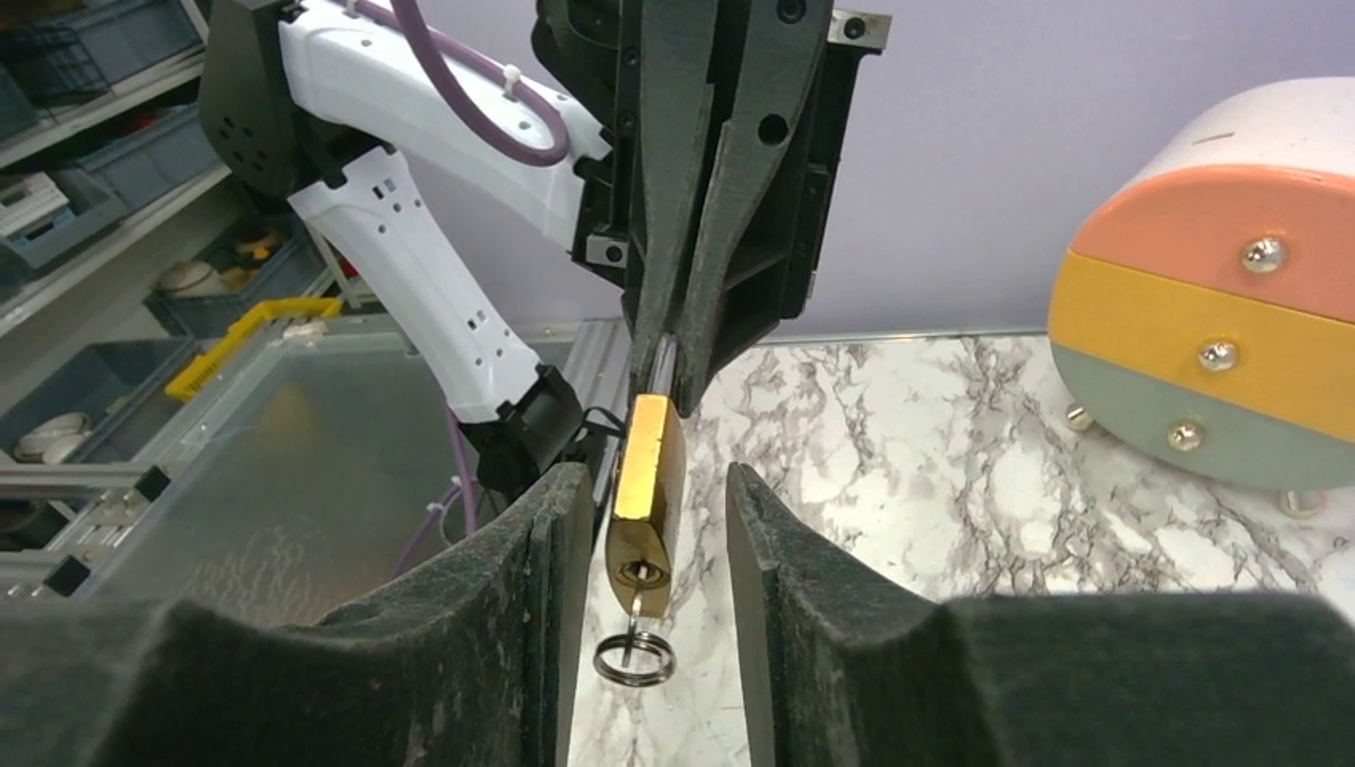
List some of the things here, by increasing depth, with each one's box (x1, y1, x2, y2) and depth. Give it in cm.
1. metal storage shelf: [0, 165, 230, 337]; 171.4 cm
2. metal storage shelf: [0, 48, 205, 168]; 177.8 cm
3. blue-gray plastic bin: [0, 0, 200, 105]; 180.6 cm
4. blue-gray plastic bin: [0, 171, 128, 273]; 184.9 cm
5. yellow plastic basket: [165, 299, 342, 403]; 203.7 cm
6. blue-gray plastic bin: [0, 337, 197, 463]; 224.0 cm
7. blue-gray plastic bin: [144, 216, 324, 340]; 265.3 cm

